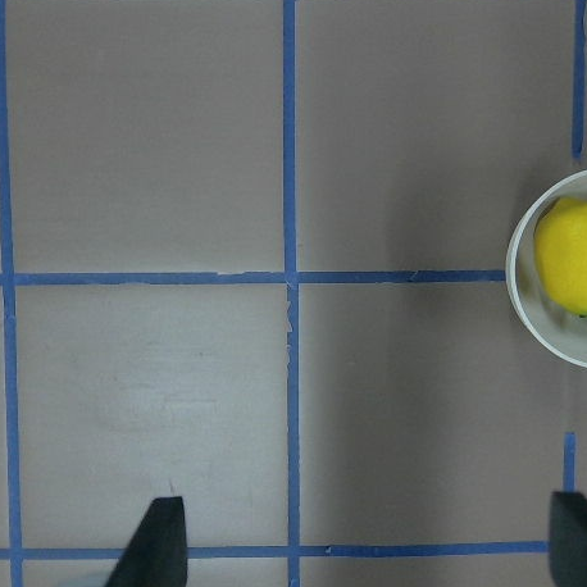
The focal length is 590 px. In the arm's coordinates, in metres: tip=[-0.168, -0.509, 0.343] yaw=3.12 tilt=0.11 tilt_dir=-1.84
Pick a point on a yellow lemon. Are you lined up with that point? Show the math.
Yellow lemon: pixel (577, 240)
Spot straight below the gripper: (325, 356)
Gap right in the image ~ 0.192 m
Gap up in the image ~ 0.092 m
Image right, in the arm's axes = (cos(yaw), sin(yaw)) = (cos(3.12), sin(3.12)) = (-1.000, 0.022)
Image up, in the arm's axes = (-sin(yaw), cos(yaw)) = (-0.022, -1.000)
Move = gap right * image right + gap up * image up = 0.192 * (-1.000, 0.022) + 0.092 * (-0.022, -1.000) = (-0.194, -0.088) m
Goal = tip + move = (-0.168, -0.509) + (-0.194, -0.088) = (-0.362, -0.597) m
Length of the move = sqrt((-0.194)**2 + (-0.088)**2) = 0.213 m
Lined up (within 0.02 m)? 0.213 >= 0.02, so no
